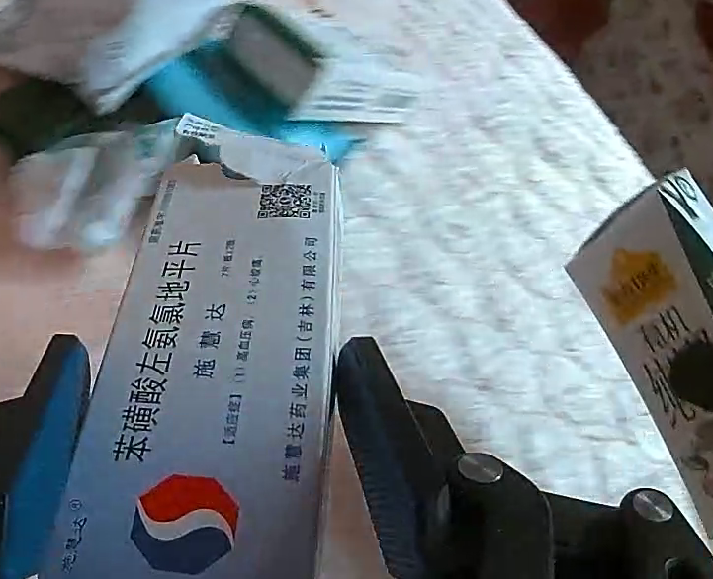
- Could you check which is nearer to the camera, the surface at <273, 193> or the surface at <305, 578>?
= surface at <305, 578>
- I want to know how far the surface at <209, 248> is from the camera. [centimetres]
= 13.1
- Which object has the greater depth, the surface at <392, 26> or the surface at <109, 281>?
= surface at <392, 26>
